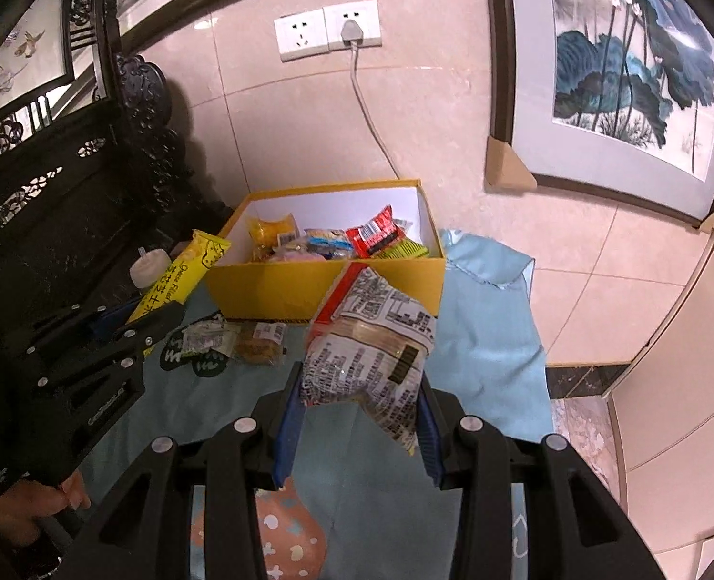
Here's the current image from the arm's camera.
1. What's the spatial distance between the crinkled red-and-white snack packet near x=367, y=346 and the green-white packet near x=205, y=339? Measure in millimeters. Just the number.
375
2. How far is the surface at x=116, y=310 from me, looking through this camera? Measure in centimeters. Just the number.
14.2
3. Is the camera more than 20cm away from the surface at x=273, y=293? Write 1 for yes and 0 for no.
1
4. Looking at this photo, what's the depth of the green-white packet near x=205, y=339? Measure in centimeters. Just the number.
38.9
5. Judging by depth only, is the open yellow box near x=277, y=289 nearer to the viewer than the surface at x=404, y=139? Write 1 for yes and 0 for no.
1
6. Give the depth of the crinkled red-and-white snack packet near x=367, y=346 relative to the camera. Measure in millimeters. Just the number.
96
